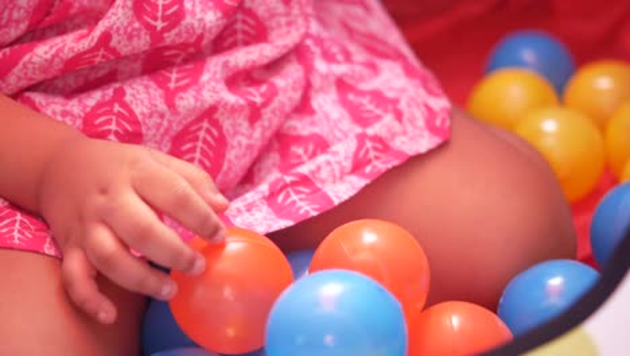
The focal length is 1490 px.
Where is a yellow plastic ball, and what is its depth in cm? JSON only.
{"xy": [567, 147], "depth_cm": 94.9}
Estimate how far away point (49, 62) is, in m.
0.80
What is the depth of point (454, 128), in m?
0.90
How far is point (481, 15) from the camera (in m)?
1.21
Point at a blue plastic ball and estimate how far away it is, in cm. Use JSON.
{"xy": [544, 293], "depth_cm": 77.4}
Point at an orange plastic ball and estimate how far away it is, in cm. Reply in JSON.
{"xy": [378, 259], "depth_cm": 73.5}
